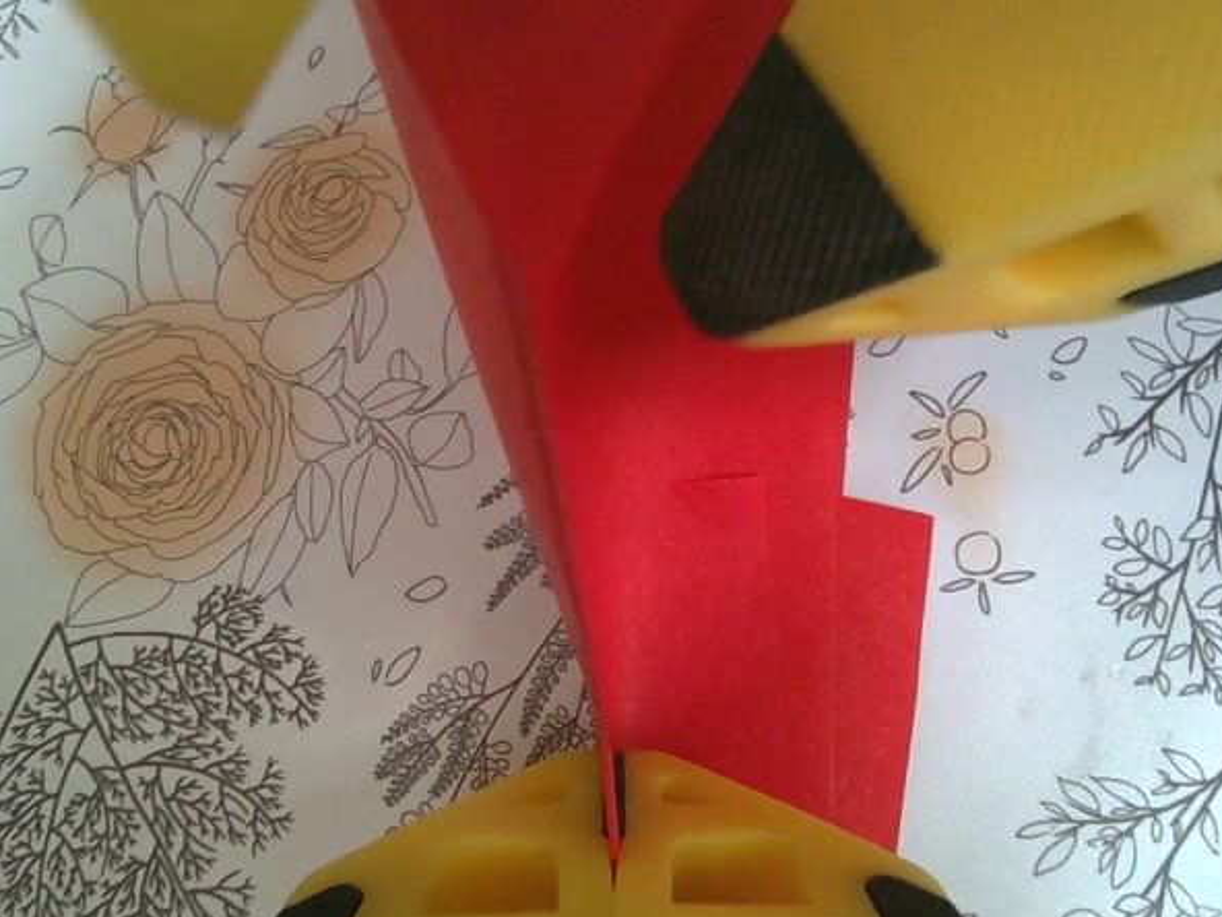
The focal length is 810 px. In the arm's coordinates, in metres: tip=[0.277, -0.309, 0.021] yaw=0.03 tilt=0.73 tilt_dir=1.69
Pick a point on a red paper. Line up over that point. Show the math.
Red paper: at (742, 604)
Spot straight below the gripper: (618, 788)
Error right in the image ~ 0.017 m
Error up in the image ~ 0.022 m
Image right, in the arm's axes = (cos(yaw), sin(yaw)) = (cos(0.03), sin(0.03)) = (1.000, 0.030)
Image up, in the arm's axes = (-sin(yaw), cos(yaw)) = (-0.030, 1.000)
Move = error right * image right + error up * image up = 0.017 * (1.000, 0.030) + 0.022 * (-0.030, 1.000) = (0.016, 0.023) m
Goal = tip + move = (0.277, -0.309) + (0.016, 0.023) = (0.293, -0.286) m
Distance to move = sqrt(0.016**2 + 0.023**2) = 0.028 m
Lined up already (within 0.02 m)? 0.028 >= 0.02, so no
